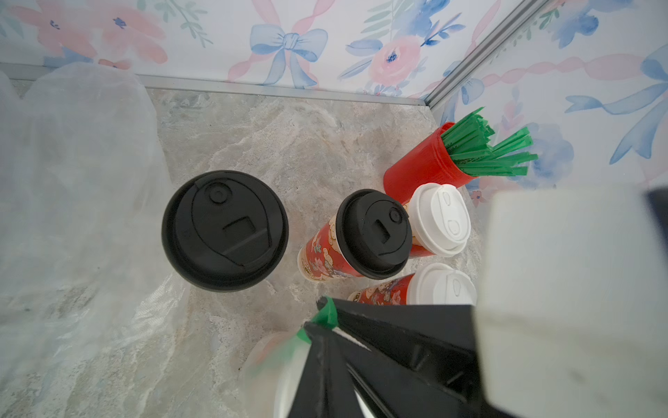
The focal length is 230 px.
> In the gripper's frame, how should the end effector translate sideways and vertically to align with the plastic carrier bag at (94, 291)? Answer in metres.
0.255 metres to the left and 0.097 metres down
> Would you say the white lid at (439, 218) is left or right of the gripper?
right
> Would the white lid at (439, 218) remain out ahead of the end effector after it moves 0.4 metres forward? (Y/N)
N
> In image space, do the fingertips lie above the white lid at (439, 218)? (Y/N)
N
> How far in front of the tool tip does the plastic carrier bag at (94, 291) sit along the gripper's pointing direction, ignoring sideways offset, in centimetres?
about 12.8 centimetres
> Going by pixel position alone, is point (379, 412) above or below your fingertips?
below
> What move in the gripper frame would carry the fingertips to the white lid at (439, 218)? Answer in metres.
0.129 metres to the right, 0.041 metres down and 0.179 metres forward
